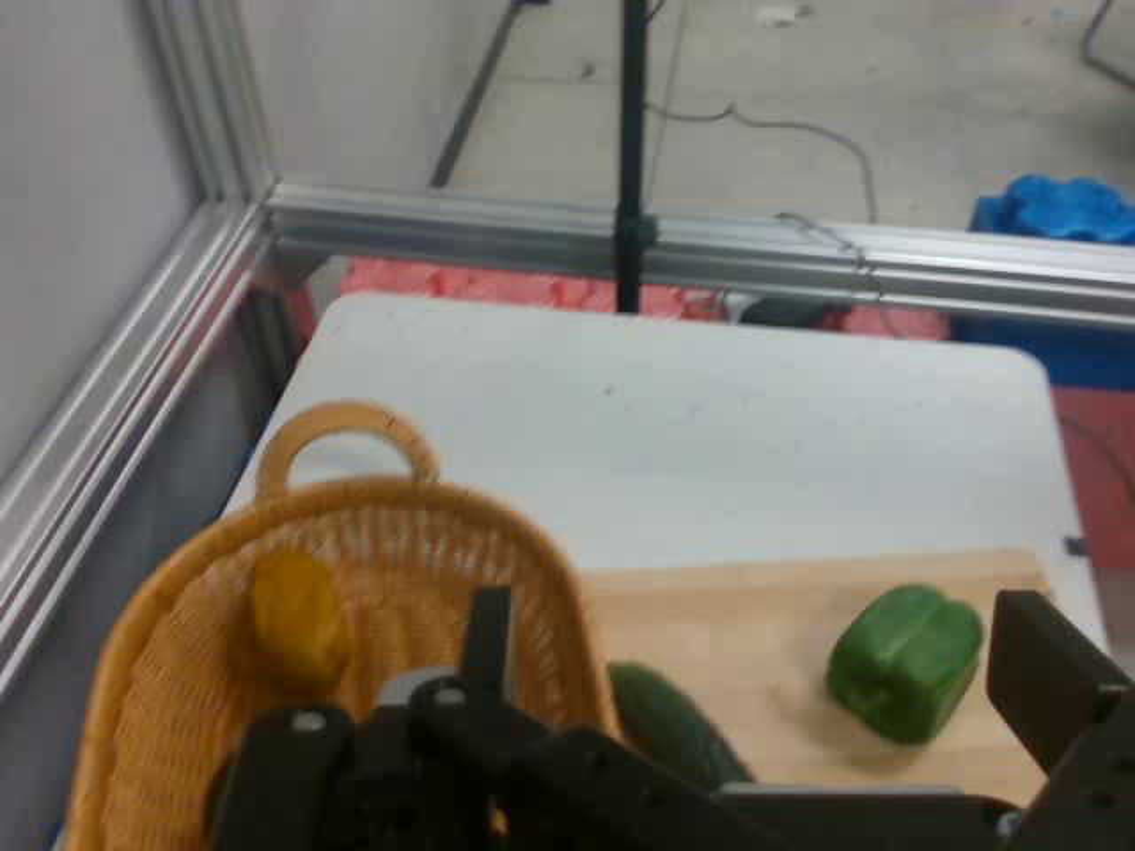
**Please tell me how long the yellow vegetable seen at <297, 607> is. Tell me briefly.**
Measured along its longest side, the yellow vegetable seen at <297, 607> is about 8.5 centimeters.

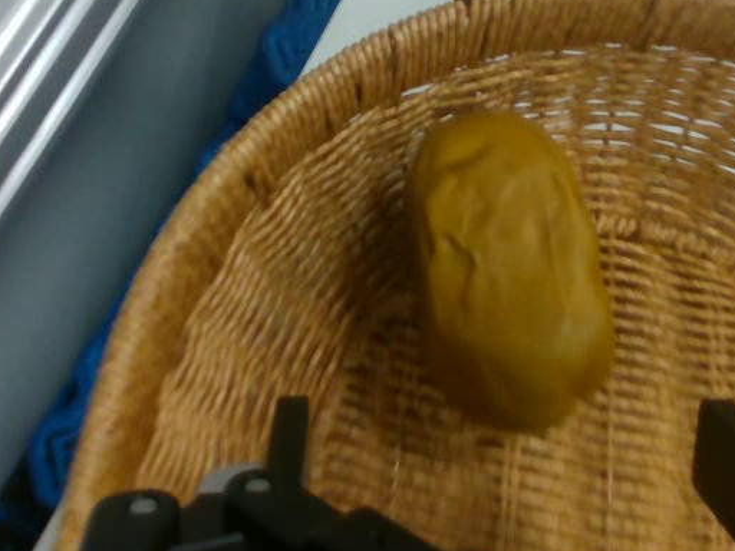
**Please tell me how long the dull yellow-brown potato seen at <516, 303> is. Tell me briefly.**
Measured along its longest side, the dull yellow-brown potato seen at <516, 303> is about 8.9 centimeters.

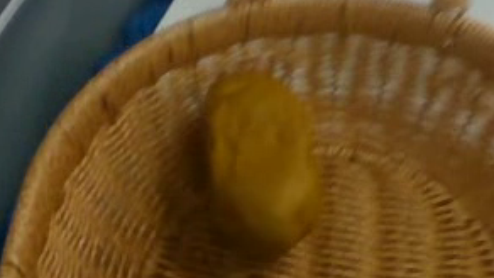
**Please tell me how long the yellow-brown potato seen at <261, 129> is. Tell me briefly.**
Measured along its longest side, the yellow-brown potato seen at <261, 129> is about 8.5 centimeters.

